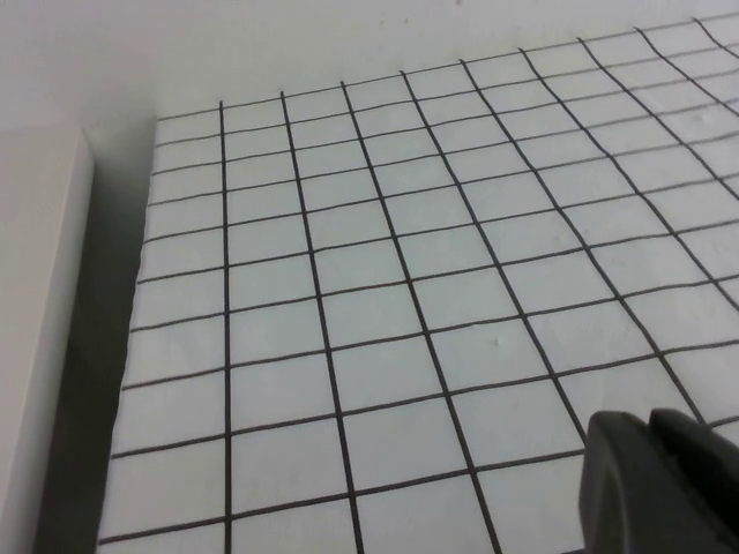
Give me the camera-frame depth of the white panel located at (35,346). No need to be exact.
about 375 millimeters
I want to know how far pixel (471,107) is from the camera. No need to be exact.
about 509 millimeters
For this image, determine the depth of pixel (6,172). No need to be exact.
about 519 millimeters
